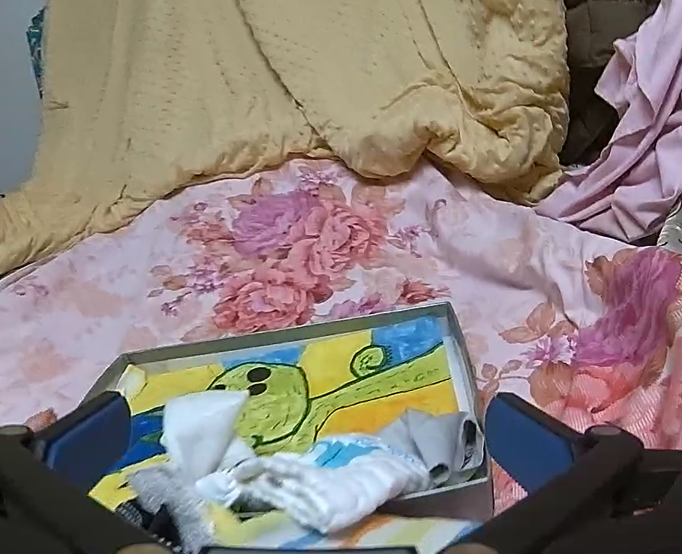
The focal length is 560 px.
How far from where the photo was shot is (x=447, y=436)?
338 mm

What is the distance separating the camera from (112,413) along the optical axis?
0.12 metres

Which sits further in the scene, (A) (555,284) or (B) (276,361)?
(B) (276,361)

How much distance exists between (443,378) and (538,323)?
0.10m

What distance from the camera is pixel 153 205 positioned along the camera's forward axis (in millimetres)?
879

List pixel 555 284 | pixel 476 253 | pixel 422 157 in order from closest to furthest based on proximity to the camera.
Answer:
pixel 555 284 < pixel 476 253 < pixel 422 157

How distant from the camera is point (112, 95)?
1066mm

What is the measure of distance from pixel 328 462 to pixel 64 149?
3.445 feet

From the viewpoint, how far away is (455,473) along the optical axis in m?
0.31

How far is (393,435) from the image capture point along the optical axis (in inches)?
15.22

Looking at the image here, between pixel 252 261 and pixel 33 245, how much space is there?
0.41 m

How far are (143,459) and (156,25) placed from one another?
865mm

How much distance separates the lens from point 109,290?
0.74 meters

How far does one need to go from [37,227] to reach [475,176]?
735 mm

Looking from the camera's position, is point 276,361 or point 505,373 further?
point 276,361

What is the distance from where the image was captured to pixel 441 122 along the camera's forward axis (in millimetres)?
720

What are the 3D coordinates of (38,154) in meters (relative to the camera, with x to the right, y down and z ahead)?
(-0.698, -0.284, 1.133)

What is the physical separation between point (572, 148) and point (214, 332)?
565 mm

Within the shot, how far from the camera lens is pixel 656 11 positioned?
0.54 meters

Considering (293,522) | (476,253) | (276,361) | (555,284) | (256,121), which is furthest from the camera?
(256,121)

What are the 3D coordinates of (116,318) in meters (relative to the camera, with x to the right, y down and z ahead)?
(-0.289, 0.055, 0.678)

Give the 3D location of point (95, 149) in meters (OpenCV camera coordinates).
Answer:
(-0.506, -0.263, 1.052)

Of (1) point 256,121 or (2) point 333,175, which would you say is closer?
(2) point 333,175
